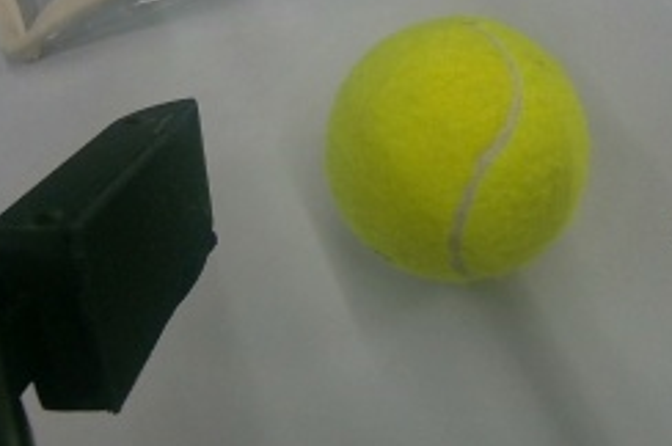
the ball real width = 63 mm.
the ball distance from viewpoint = 129 mm.
